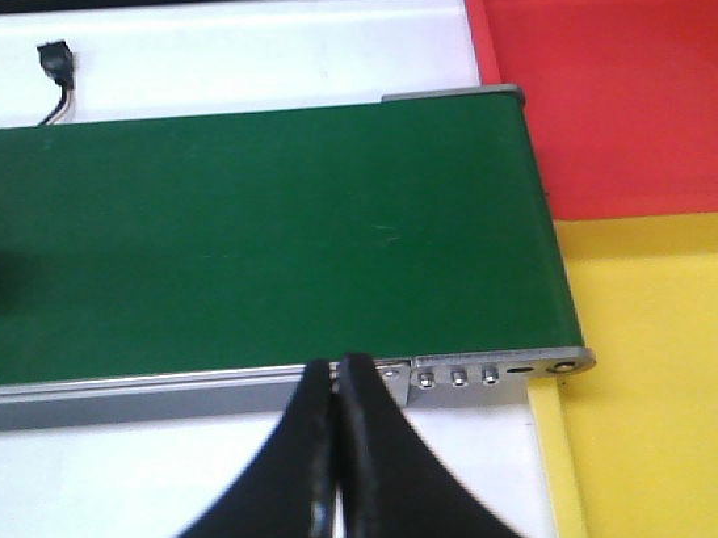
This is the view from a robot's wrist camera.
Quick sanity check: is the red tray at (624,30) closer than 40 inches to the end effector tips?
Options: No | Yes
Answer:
Yes
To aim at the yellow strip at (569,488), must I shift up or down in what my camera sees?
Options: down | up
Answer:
down
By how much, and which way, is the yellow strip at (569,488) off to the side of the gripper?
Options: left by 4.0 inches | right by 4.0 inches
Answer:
right by 4.0 inches
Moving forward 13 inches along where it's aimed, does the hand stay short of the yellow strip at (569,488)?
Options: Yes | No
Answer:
No
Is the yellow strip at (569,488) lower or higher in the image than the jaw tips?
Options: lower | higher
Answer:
lower
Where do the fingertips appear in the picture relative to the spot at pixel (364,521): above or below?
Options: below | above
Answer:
above
